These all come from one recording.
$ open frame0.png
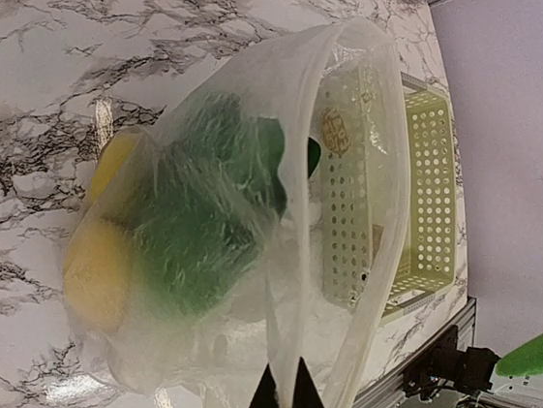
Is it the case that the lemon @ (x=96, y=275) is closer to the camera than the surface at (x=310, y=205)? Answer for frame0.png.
Yes.
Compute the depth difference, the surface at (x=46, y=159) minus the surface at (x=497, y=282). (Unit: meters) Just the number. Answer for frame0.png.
-0.370
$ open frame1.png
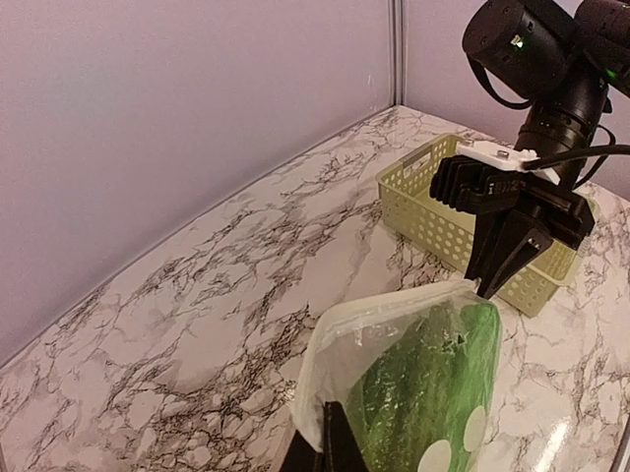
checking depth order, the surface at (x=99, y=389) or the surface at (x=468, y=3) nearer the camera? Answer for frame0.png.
surface at (x=99, y=389)
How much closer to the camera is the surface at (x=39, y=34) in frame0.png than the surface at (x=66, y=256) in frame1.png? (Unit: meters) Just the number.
0.205
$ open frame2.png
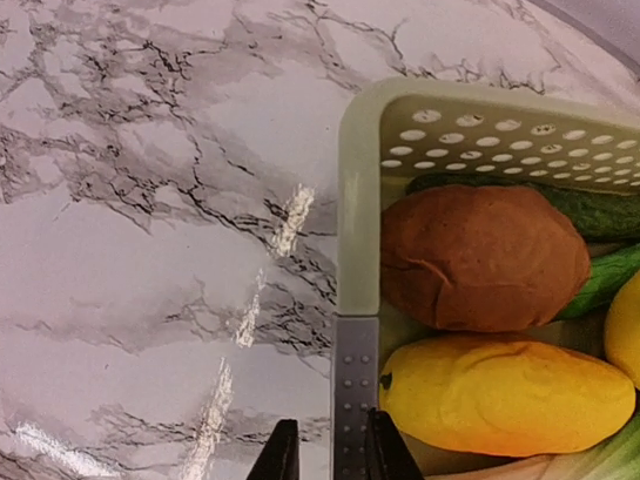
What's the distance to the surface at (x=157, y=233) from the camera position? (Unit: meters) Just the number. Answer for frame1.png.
0.539
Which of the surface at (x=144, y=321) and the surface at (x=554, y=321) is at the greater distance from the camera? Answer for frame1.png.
surface at (x=144, y=321)
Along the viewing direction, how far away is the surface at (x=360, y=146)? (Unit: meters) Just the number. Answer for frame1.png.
0.681
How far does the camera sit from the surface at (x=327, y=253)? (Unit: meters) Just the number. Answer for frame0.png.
0.384
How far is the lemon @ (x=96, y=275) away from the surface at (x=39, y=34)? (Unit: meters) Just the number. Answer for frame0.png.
0.224
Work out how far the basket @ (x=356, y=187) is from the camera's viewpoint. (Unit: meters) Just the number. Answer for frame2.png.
0.097
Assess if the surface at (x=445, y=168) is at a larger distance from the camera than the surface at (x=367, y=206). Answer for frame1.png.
No.
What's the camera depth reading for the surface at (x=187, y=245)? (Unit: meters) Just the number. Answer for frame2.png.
0.178
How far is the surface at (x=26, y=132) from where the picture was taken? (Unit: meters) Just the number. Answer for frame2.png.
0.175
